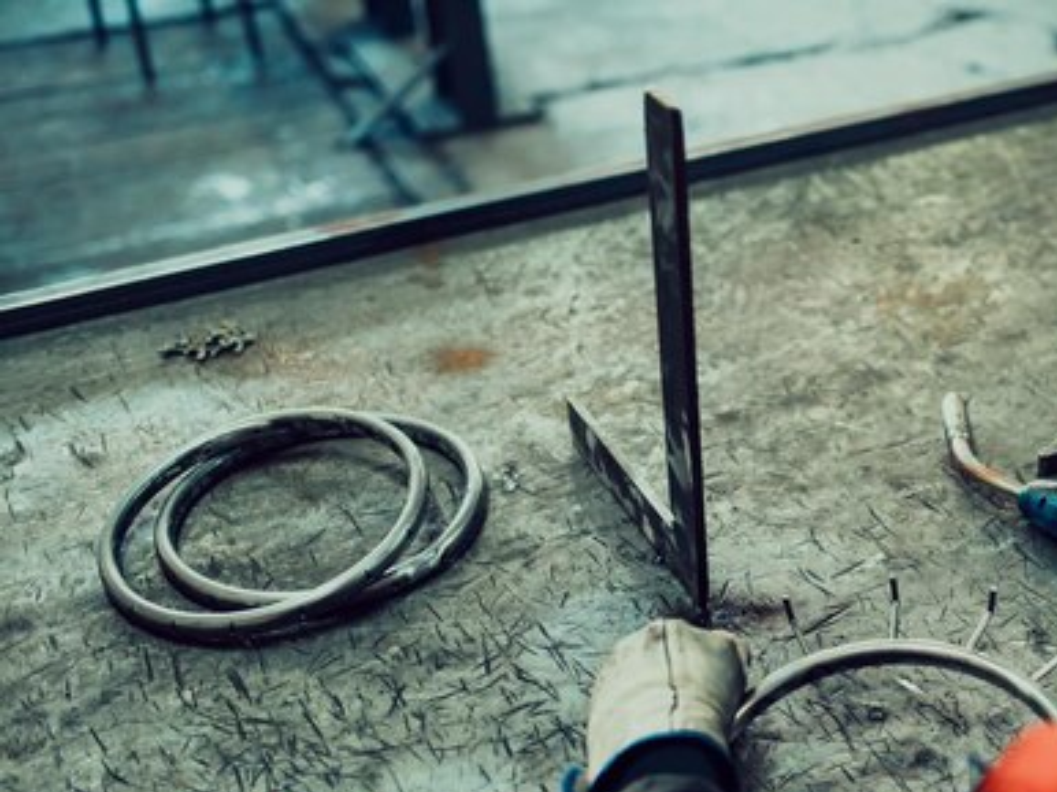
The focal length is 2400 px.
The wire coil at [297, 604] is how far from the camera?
1.770 m
